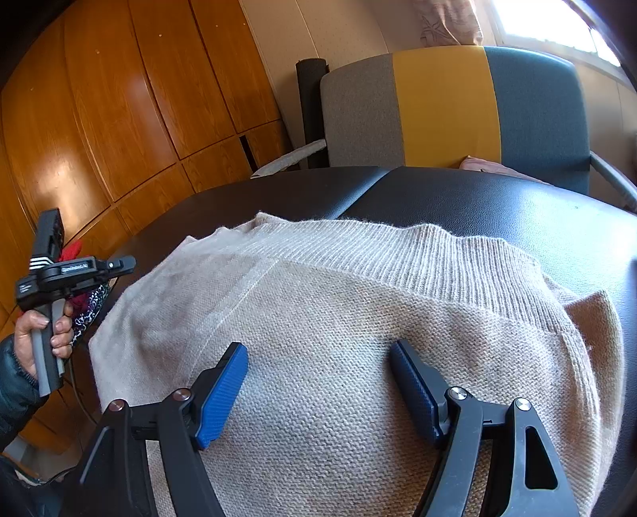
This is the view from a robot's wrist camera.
How far from the camera would you say pixel (213, 424) is? Use millimetres.
Answer: 71
How far from the camera would you say pixel (276, 397) is? Use millimetres.
Answer: 105
How far from the camera would you say pixel (299, 305) is? Use millimetres.
Answer: 150
How far from the camera would you say pixel (297, 414) is? Use millimetres.
Answer: 97
How far from the camera would you say pixel (382, 215) is? Use millimetres.
Answer: 294
How far from the camera would you say pixel (249, 311) is? Use millimetres.
Answer: 157
Estimate the distance between the camera and pixel (504, 361). Use millimetres.
Answer: 87
distance pixel (297, 414) and pixel (504, 361)
Use millimetres.
Answer: 100
